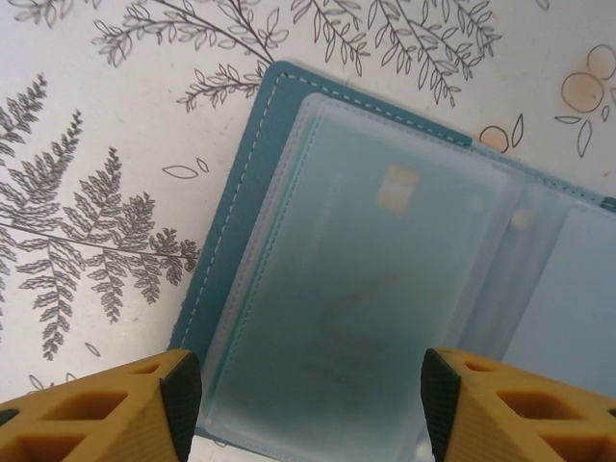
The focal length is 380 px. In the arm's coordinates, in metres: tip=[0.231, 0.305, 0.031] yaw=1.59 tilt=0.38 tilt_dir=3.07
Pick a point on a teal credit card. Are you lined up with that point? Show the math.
Teal credit card: pixel (385, 318)
Going straight down, the gripper lands at: (309, 351)
Error right in the picture ≈ 0.021 m
Error up in the picture ≈ 0.010 m
Picture right, in the arm's axes = (cos(yaw), sin(yaw)) = (cos(1.59), sin(1.59)) = (-0.019, 1.000)
Picture up, in the arm's axes = (-sin(yaw), cos(yaw)) = (-1.000, -0.019)
Move = error right × picture right + error up × picture up = 0.021 × (-0.019, 1.000) + 0.010 × (-1.000, -0.019) = (-0.010, 0.021) m
Target = tip + move = (0.231, 0.305) + (-0.010, 0.021) = (0.221, 0.326) m
Length of the move = √((-0.010)² + 0.021²) = 0.023 m
Lined up (within 0.02 m)? 0.023 ≥ 0.02, so no
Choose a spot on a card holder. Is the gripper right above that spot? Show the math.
Card holder: pixel (224, 240)
Going straight down, the gripper lands at: (309, 351)
Error right in the picture ≈ -0.023 m
Error up in the picture ≈ 0.031 m
Picture right, in the arm's axes = (cos(yaw), sin(yaw)) = (cos(1.59), sin(1.59)) = (-0.019, 1.000)
Picture up, in the arm's axes = (-sin(yaw), cos(yaw)) = (-1.000, -0.019)
Move = error right × picture right + error up × picture up = -0.023 × (-0.019, 1.000) + 0.031 × (-1.000, -0.019) = (-0.031, -0.024) m
Target = tip + move = (0.231, 0.305) + (-0.031, -0.024) = (0.200, 0.281) m
Length of the move = √((-0.031)² + (-0.024)²) = 0.039 m
Lined up (within 0.02 m)? 0.039 ≥ 0.02, so no
